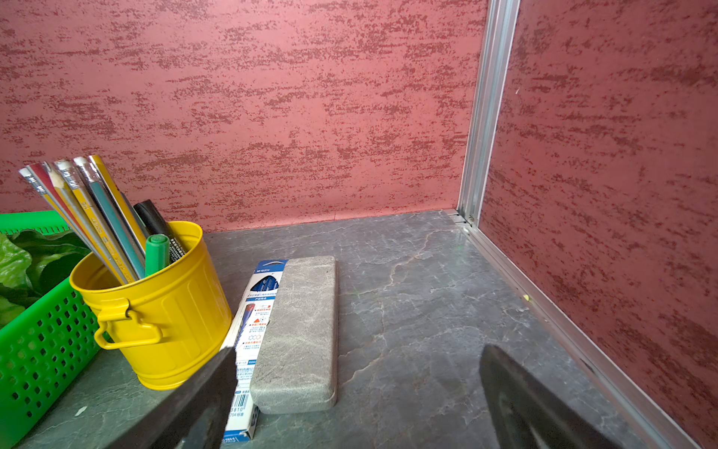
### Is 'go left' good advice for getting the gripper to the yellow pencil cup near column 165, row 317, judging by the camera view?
yes

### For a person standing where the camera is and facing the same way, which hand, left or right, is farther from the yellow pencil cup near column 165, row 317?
right

